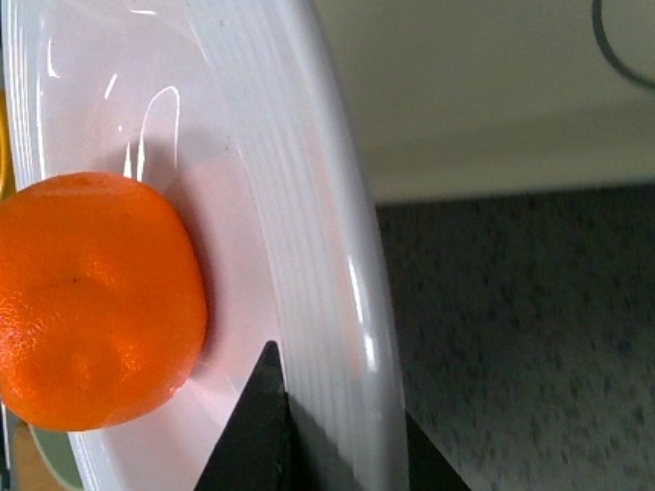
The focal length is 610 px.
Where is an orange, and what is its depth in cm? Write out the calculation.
Pixel: (83, 263)
Opposite edges: (67, 176), (116, 423)
Span in the image = √((116 − 67)² + (423 − 176)²) = 252 px
True span ≈ 6.4 cm
Depth = focal length × true span / span in the image = 610 × 6.4 / 252 = 15.5 cm
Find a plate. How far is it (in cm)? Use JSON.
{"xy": [168, 64], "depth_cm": 15.7}
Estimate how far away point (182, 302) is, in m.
0.154
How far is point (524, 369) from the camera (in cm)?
18.1
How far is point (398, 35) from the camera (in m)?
0.200
